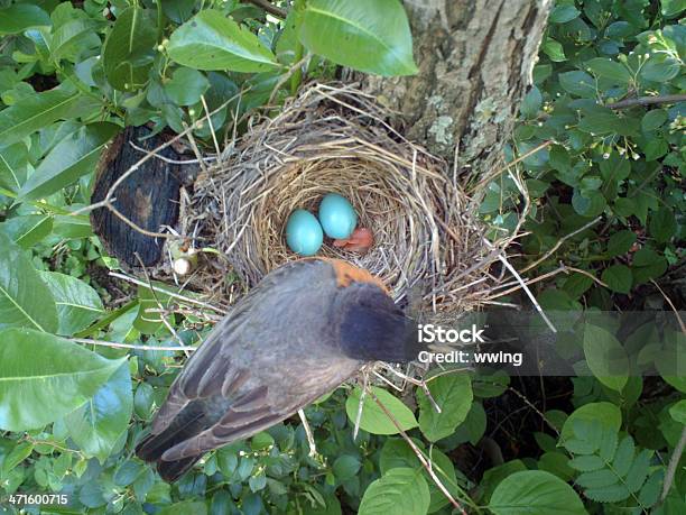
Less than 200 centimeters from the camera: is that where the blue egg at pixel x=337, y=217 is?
Yes

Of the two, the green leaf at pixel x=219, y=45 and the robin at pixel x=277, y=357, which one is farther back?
The robin

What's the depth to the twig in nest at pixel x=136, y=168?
53 centimeters

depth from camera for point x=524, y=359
80 centimeters

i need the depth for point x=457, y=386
62 centimeters

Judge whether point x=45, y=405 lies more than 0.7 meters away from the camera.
No

